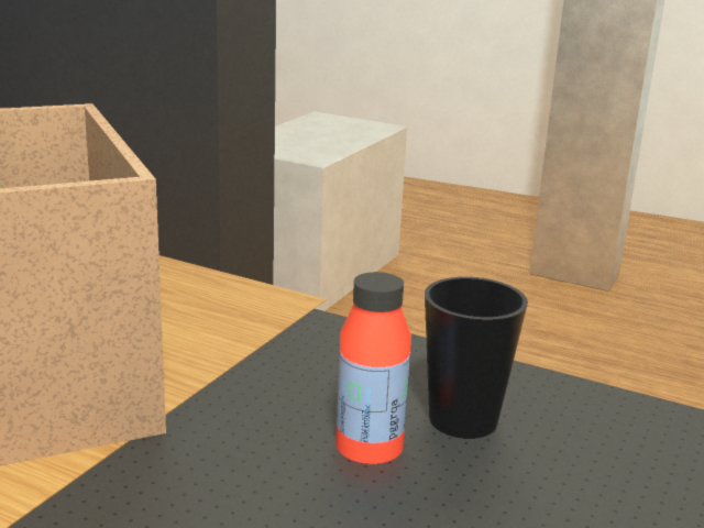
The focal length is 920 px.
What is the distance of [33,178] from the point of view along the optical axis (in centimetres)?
68.7

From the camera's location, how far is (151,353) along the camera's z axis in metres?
0.56

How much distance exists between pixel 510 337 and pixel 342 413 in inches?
4.51

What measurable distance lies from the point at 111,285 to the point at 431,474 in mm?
224

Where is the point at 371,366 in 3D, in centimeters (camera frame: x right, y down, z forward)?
(1.1, 6.1, 54.4)

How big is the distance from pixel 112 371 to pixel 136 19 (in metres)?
1.29

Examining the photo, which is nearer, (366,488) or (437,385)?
(366,488)

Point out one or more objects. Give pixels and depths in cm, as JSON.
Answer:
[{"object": "cup", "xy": [470, 352], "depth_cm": 56.8}, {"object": "bottle", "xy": [373, 371], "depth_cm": 54.5}]

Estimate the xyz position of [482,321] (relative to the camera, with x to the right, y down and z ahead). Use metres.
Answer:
(0.079, 0.035, 0.557)

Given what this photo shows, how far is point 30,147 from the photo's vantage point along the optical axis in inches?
26.69

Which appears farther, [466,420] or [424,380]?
[424,380]

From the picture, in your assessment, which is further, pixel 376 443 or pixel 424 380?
pixel 424 380

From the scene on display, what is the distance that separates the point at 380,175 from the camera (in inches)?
111.11

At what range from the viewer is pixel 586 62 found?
2696 millimetres

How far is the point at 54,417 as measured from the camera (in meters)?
0.55

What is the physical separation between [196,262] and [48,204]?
1343mm

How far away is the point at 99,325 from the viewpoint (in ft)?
1.78

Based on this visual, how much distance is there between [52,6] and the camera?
179.6cm
